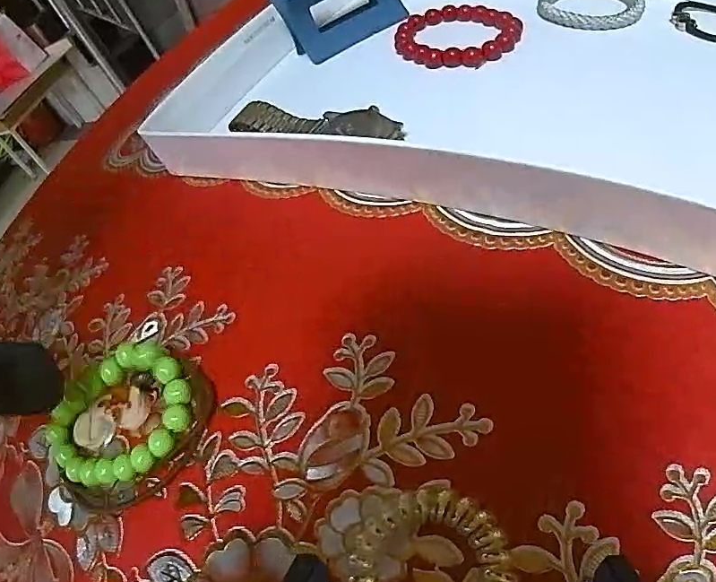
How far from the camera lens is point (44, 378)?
0.16 meters

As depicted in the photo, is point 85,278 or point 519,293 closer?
point 519,293

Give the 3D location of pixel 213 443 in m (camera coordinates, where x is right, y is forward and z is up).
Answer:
(-0.048, 0.171, -0.047)

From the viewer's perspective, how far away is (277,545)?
0.14m

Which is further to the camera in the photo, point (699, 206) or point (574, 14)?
point (574, 14)

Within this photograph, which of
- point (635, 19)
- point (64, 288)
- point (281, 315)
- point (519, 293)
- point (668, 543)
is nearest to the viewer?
point (668, 543)

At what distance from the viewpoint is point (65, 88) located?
8.048 ft

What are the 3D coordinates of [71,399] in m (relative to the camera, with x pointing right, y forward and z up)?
(-0.120, 0.205, -0.037)

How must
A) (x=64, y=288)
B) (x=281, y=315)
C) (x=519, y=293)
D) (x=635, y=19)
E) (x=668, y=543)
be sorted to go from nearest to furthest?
1. (x=668, y=543)
2. (x=519, y=293)
3. (x=281, y=315)
4. (x=635, y=19)
5. (x=64, y=288)

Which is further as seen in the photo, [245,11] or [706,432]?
[245,11]

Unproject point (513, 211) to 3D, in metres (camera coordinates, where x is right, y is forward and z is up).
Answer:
(0.049, 0.174, 0.027)

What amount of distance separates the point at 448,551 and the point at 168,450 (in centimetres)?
10.0

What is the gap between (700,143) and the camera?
0.17 metres

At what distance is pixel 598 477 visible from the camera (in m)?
0.12

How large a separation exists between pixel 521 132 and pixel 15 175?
3445mm

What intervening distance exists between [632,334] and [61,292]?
0.878 ft

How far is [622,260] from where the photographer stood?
0.16 meters

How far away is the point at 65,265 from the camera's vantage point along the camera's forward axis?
28.1 cm

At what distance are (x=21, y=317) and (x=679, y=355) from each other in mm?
315

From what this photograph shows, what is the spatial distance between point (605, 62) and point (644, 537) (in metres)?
0.20

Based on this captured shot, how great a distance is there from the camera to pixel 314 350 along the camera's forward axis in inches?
6.97

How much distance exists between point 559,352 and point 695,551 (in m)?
0.07

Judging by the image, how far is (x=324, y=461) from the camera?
0.500 feet
